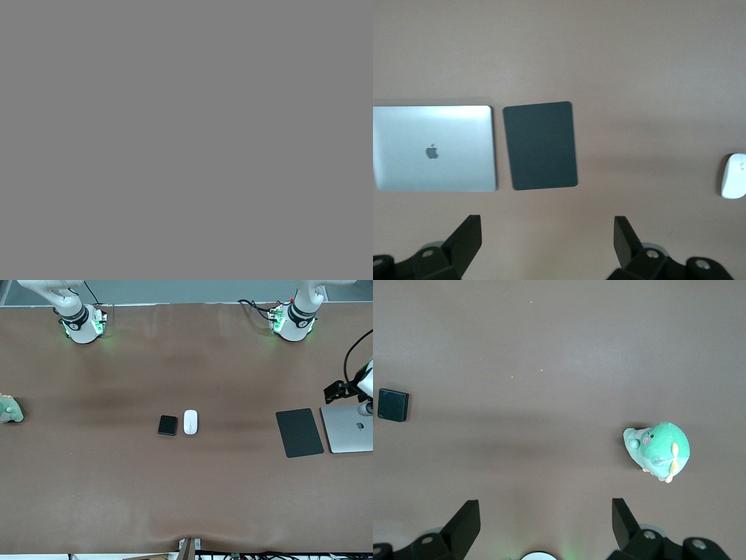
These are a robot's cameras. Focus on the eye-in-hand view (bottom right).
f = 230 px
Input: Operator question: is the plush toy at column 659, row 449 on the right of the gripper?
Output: Yes.
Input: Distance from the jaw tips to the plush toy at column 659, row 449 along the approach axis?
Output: 310 mm forward.
